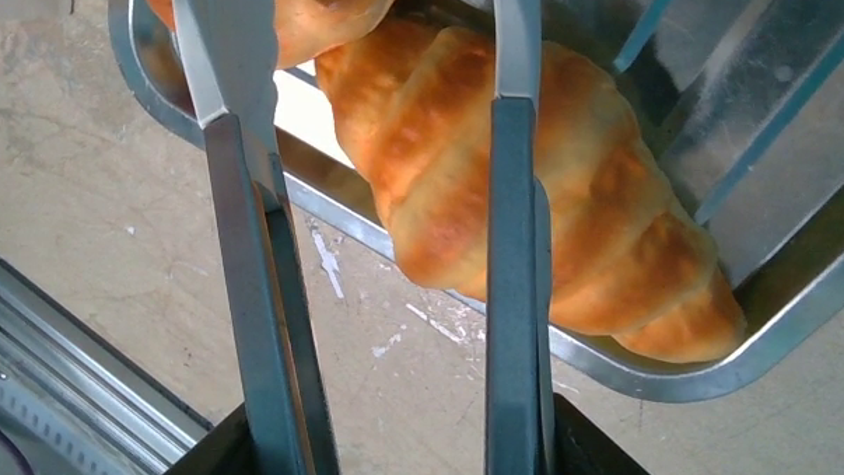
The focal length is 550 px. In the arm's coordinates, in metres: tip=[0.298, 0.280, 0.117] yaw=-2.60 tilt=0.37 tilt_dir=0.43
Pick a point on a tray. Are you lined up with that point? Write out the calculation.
Tray: pixel (708, 4)
Spot straight below the gripper: (404, 420)
Error right in the image ≈ 0.045 m
Error up in the image ≈ 0.062 m
Image right, in the arm's axes = (cos(yaw), sin(yaw)) = (cos(-2.60), sin(-2.60)) = (-0.857, -0.516)
Image up, in the arm's axes = (-sin(yaw), cos(yaw)) = (0.516, -0.857)
Move = error right × image right + error up × image up = 0.045 × (-0.857, -0.516) + 0.062 × (0.516, -0.857) = (-0.007, -0.076) m
New position = tip + move = (0.298, 0.280) + (-0.007, -0.076) = (0.291, 0.204) m
Length of the move = √((-0.007)² + (-0.076)²) = 0.076 m
Lined up (within 0.02 m)? 0.076 ≥ 0.02, so no
